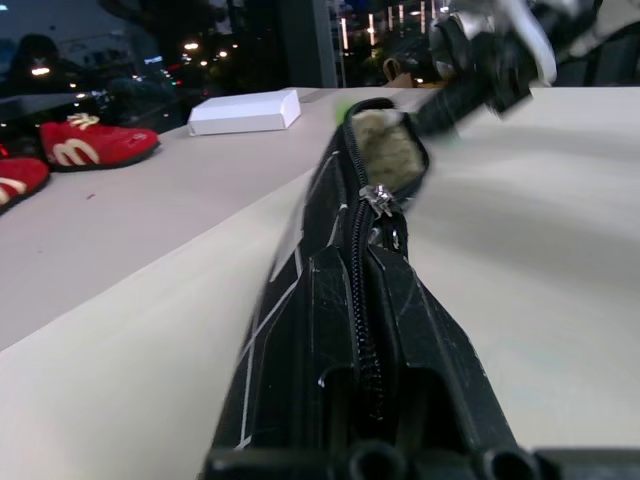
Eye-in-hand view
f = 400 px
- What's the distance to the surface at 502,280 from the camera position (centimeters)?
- That's 22.9cm.
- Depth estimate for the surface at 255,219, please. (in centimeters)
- Roughly 34.6cm.
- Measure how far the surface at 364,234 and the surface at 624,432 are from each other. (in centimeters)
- 14.0cm
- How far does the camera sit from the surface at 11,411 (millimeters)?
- 201mm.
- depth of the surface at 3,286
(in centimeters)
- Around 31.4cm.
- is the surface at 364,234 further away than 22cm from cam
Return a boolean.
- false
